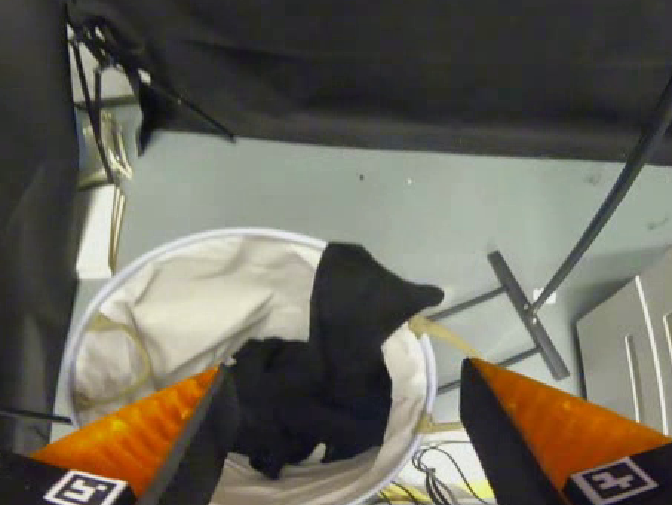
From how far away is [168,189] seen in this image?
119.7 centimetres

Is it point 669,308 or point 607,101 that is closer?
point 669,308

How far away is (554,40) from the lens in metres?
0.779

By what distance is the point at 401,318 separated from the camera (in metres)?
0.489

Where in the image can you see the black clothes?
[316, 370]

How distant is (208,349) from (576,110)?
95.2 centimetres

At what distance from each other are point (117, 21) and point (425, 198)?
0.871m

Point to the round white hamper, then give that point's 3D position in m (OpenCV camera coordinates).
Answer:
(171,302), at (-0.198, 0.075, 0.555)

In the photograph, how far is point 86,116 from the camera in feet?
3.711

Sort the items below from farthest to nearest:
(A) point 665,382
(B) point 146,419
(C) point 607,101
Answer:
1. (C) point 607,101
2. (A) point 665,382
3. (B) point 146,419

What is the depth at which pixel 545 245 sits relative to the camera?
3.437 ft

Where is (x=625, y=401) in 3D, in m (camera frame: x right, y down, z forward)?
(0.467, 0.310, 0.649)

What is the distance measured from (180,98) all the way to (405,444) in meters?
1.043

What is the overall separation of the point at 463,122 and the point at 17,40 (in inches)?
41.99

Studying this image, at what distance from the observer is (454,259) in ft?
3.499

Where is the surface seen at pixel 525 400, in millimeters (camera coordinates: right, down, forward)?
(53, 51, 124)

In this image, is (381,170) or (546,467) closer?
(546,467)

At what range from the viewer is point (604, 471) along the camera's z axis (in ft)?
0.255

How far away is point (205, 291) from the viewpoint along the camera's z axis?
1.900ft
